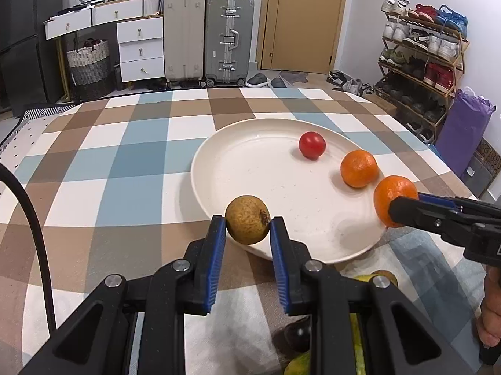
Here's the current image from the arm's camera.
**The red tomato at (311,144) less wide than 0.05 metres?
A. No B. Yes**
B

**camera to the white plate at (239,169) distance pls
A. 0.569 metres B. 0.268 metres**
B

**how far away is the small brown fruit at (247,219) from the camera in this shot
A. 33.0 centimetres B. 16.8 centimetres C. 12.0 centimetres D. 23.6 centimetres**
C

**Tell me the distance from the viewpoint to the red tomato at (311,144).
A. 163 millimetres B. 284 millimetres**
B

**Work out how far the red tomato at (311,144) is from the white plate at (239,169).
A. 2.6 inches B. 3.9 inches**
B

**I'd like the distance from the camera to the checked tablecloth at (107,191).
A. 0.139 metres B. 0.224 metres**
B

